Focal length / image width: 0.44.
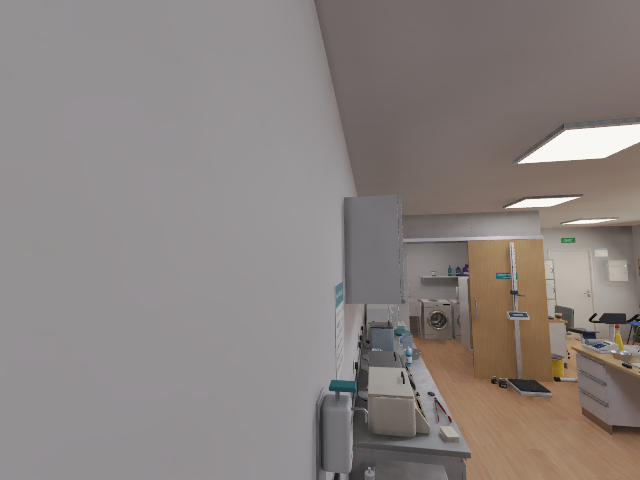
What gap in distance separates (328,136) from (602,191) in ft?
12.73

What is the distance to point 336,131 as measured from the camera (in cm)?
136.9

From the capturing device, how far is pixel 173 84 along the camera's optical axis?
228mm

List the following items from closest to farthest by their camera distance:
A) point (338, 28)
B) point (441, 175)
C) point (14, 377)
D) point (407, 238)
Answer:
point (14, 377) < point (338, 28) < point (441, 175) < point (407, 238)

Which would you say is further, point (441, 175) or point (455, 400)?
point (455, 400)

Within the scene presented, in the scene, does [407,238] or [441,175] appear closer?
[441,175]

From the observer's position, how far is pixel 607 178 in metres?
2.79

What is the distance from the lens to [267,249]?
42.4 centimetres

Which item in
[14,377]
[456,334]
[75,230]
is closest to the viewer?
[14,377]

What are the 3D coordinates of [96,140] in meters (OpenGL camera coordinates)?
(-0.124, 0.055, -0.162)

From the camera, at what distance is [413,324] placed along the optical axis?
7339 mm

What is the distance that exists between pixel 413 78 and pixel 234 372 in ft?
4.35

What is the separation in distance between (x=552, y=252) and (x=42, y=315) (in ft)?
28.92

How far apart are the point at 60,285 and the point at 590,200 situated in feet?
17.08

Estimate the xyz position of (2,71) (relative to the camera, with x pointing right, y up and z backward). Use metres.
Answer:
(-0.132, 0.070, -0.121)

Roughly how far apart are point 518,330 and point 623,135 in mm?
3379

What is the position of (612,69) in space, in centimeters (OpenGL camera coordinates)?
(119.1, 69.4, -119.1)

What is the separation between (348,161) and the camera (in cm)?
209.6

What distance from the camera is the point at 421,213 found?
15.339 feet

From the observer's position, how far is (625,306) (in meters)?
6.58

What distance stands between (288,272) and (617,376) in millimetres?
4191

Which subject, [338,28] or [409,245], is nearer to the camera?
[338,28]

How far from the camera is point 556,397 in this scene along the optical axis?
3806 millimetres
